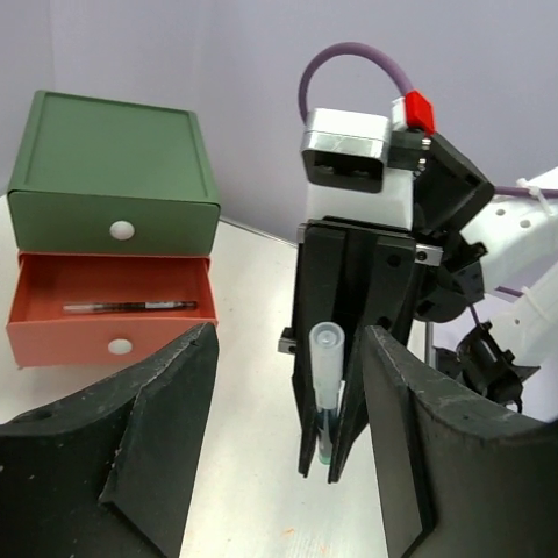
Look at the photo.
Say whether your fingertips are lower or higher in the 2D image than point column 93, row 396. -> higher
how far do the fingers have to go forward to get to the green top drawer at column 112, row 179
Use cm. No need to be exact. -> about 27 centimetres
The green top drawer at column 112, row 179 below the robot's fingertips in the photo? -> no
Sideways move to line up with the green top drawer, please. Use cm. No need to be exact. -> 18 centimetres to the left
